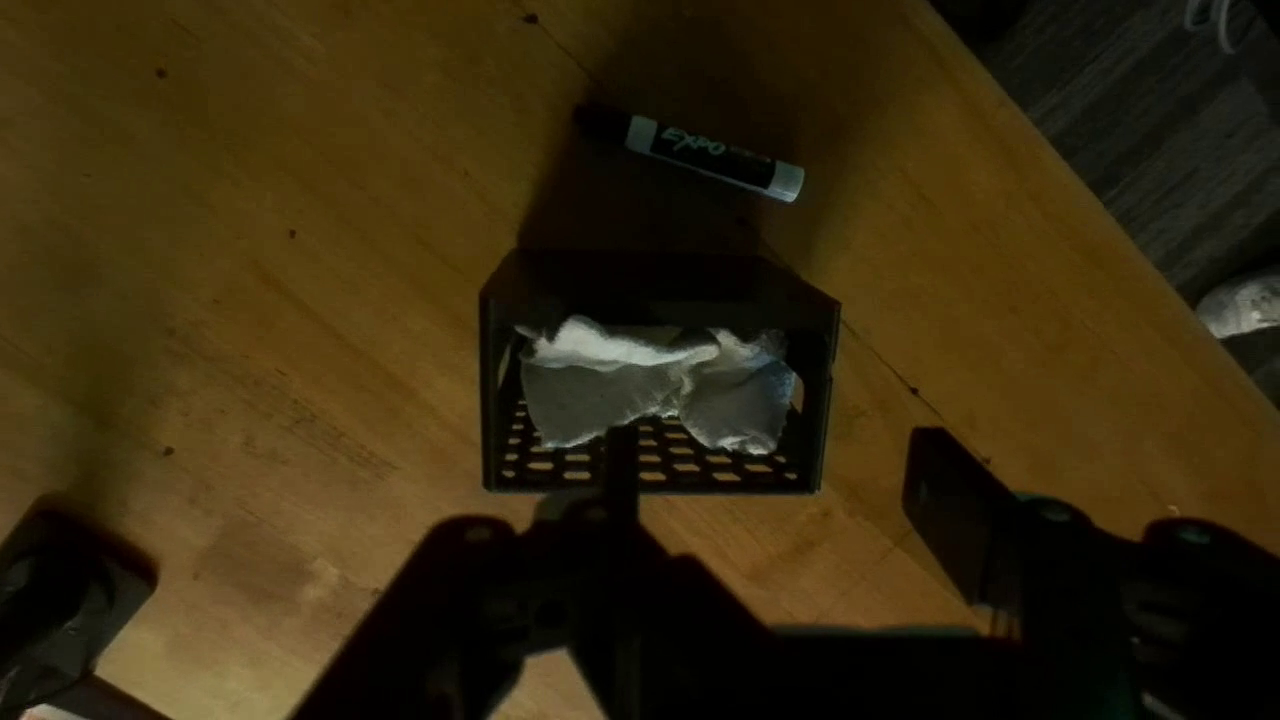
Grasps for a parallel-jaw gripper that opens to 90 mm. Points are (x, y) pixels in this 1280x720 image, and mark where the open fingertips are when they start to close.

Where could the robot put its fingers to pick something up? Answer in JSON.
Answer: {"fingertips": [[675, 186], [697, 113]]}

